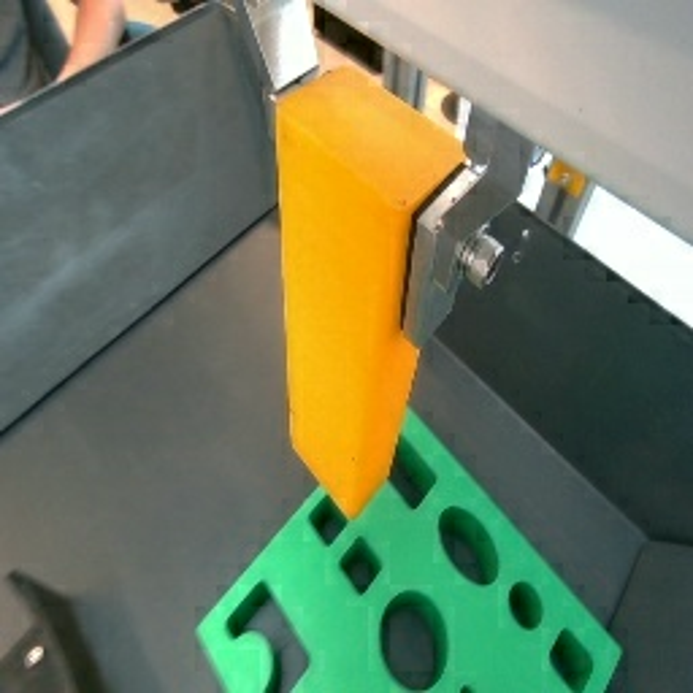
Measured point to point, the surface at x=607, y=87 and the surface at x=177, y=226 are twenty-one inches apart.
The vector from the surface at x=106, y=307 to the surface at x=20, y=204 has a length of five inches.
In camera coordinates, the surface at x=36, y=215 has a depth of eighteen inches.
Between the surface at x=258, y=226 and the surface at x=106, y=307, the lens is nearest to the surface at x=106, y=307.
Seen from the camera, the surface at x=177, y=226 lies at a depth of twenty-one inches.
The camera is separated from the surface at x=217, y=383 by nineteen inches.
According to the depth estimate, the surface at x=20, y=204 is eighteen inches from the camera.
